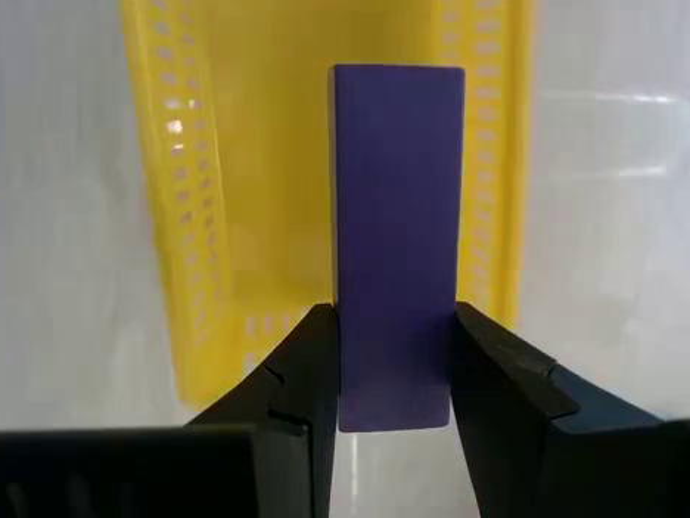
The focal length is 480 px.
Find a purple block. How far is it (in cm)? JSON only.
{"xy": [397, 102], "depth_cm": 8.6}
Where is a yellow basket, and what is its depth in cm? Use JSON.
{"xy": [236, 47], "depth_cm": 17.3}
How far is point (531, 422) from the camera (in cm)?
6.5
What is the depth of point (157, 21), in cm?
13.0
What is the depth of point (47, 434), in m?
0.04
